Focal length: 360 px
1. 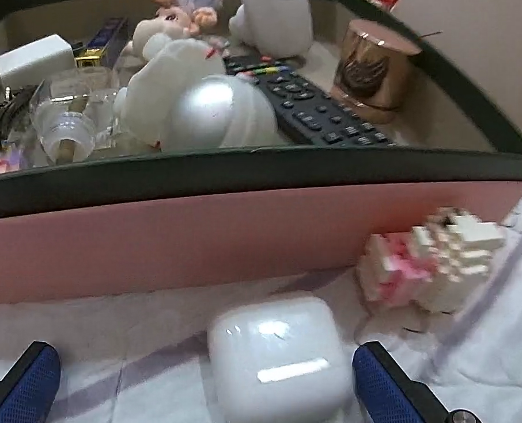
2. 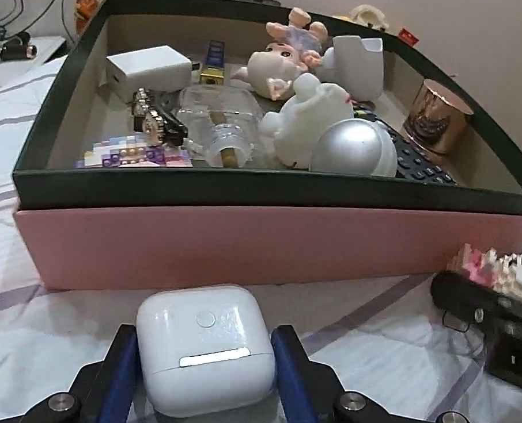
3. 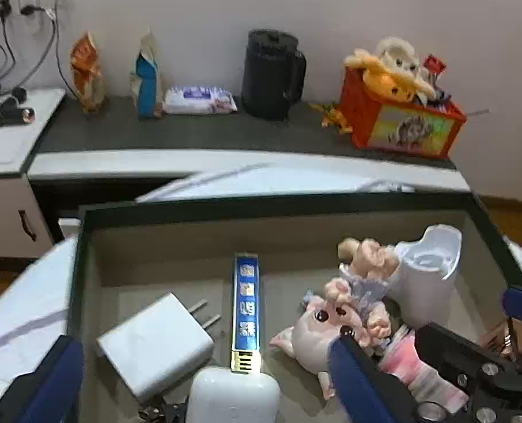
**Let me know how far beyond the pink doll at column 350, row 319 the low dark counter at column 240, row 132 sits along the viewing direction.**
roughly 71.5 cm

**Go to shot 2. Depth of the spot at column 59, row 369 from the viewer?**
roughly 9.8 cm

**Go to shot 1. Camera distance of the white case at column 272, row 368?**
roughly 9.1 cm

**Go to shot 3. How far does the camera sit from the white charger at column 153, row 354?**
roughly 15.9 cm

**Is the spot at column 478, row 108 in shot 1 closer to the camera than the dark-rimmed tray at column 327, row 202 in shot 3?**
yes

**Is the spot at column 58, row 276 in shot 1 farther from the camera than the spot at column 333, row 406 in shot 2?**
yes

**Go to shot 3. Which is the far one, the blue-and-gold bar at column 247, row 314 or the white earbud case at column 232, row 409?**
the blue-and-gold bar

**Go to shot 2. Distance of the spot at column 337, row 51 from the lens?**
roughly 25.6 cm

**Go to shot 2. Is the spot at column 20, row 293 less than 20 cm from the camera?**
yes

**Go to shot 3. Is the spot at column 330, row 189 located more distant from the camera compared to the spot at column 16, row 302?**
yes

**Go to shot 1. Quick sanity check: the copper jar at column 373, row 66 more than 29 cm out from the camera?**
no

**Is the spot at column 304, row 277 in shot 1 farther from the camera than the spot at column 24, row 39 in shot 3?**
no

